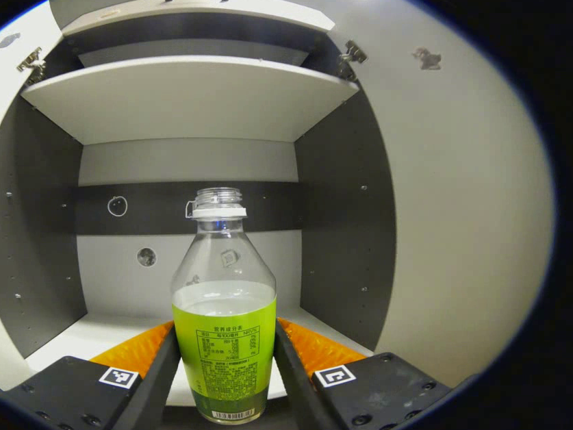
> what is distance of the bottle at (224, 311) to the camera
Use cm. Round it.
Depth: 9 centimeters.
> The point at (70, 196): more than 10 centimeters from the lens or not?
Yes
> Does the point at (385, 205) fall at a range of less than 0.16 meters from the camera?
No
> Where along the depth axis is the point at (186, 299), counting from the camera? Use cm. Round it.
9 centimeters or so.
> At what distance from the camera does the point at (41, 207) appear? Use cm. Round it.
Close to 17 centimeters.
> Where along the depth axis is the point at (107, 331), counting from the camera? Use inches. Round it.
9 inches from the camera.
